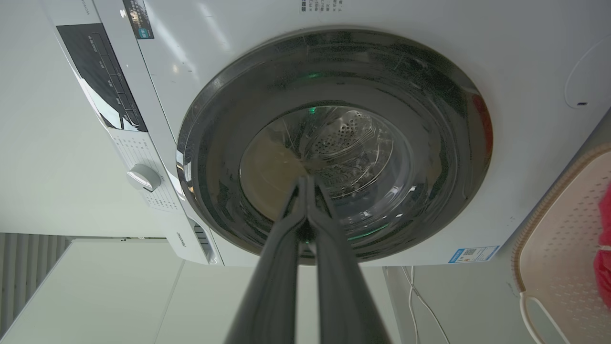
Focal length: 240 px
<question>Depth reading at the point at (192, 93)?</question>
<answer>13.0 inches</answer>
<question>If I'm looking through this camera, how far away is the point at (522, 160)?</question>
<answer>16.1 inches</answer>
<question>From where the camera stands, is the point at (505, 27) or the point at (255, 246) closer?</question>
<answer>the point at (505, 27)</answer>
<question>Find the distance between the point at (255, 246) and the point at (292, 65).</question>
<answer>14.6 inches</answer>
<question>The point at (281, 183) nearer to the lens than the point at (405, 74)? Return a boolean.</question>
<answer>false</answer>
<question>Depth to the point at (292, 65), please.</question>
<answer>10.4 inches</answer>
<question>Taking depth into account, what's the distance between the point at (505, 27) and the point at (281, 183)?</question>
<answer>15.8 inches</answer>
